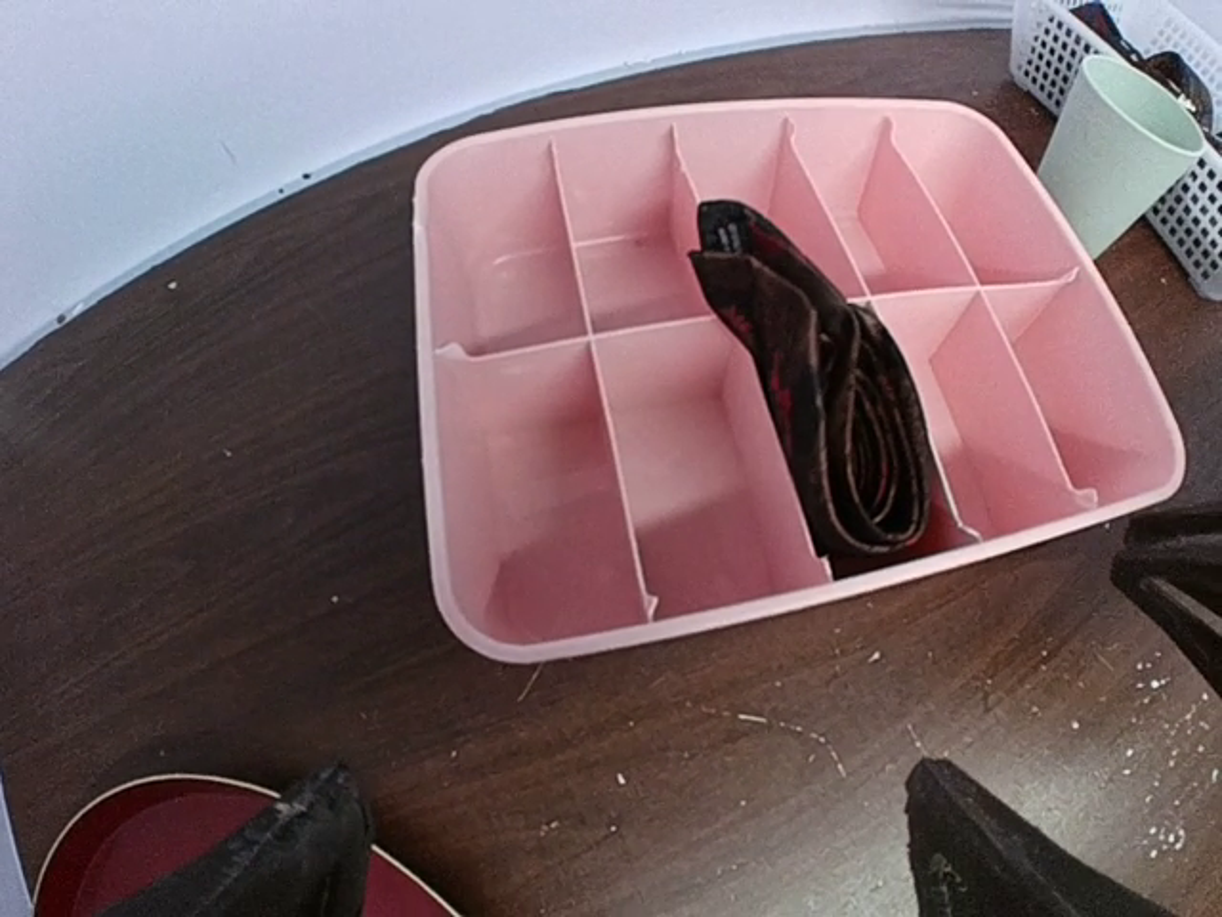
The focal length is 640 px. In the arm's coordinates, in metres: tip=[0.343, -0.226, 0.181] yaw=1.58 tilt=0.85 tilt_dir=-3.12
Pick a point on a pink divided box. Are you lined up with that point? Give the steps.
Pink divided box: at (613, 497)
Spot straight below the gripper: (643, 770)
Offset right in the picture ≈ -0.013 m
Offset up in the picture ≈ 0.120 m
Picture right, in the arm's axes = (cos(yaw), sin(yaw)) = (cos(1.58), sin(1.58)) = (-0.009, 1.000)
Picture up, in the arm's axes = (-sin(yaw), cos(yaw)) = (-1.000, -0.009)
Move = offset right * picture right + offset up * picture up = -0.013 * (-0.009, 1.000) + 0.120 * (-1.000, -0.009) = (-0.120, -0.014) m
Goal = tip + move = (0.343, -0.226) + (-0.120, -0.014) = (0.223, -0.240) m
Length of the move = sqrt((-0.120)^2 + (-0.014)^2) = 0.121 m
Lined up (within 0.02 m)? 0.121 >= 0.02, so no
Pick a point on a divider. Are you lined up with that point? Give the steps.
Divider: at (1007, 478)
Spot straight below the gripper: (643, 770)
Offset right in the picture ≈ 0.169 m
Offset up in the picture ≈ 0.117 m
Picture right, in the arm's axes = (cos(yaw), sin(yaw)) = (cos(1.58), sin(1.58)) = (-0.009, 1.000)
Picture up, in the arm's axes = (-sin(yaw), cos(yaw)) = (-1.000, -0.009)
Move = offset right * picture right + offset up * picture up = 0.169 * (-0.009, 1.000) + 0.117 * (-1.000, -0.009) = (-0.119, 0.168) m
Goal = tip + move = (0.343, -0.226) + (-0.119, 0.168) = (0.224, -0.058) m
Length of the move = sqrt((-0.119)^2 + 0.168^2) = 0.206 m
Lined up (within 0.02 m)? 0.206 >= 0.02, so no
